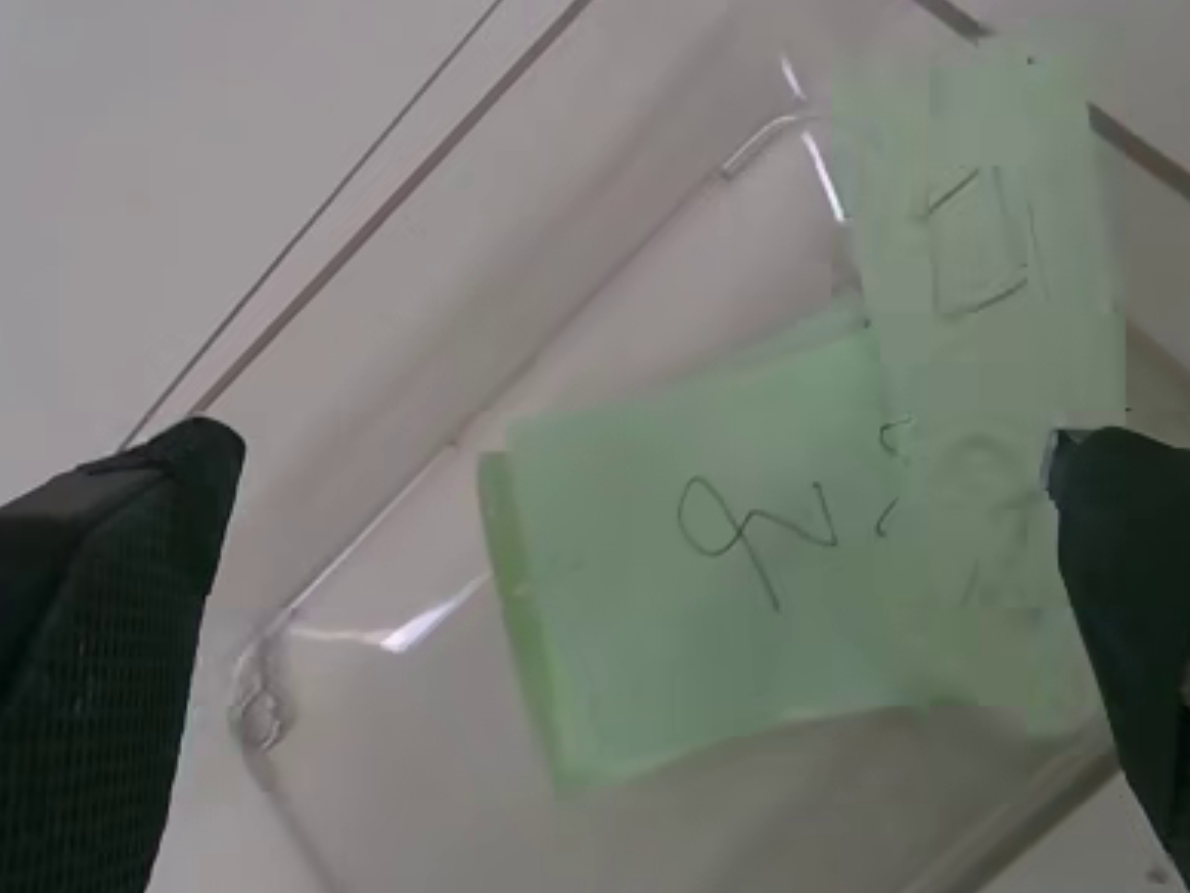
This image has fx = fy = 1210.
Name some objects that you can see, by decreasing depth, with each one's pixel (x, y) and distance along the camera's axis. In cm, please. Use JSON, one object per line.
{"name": "green sticky note", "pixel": [682, 569], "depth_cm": 16.3}
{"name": "green sticky note", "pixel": [982, 234], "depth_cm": 13.2}

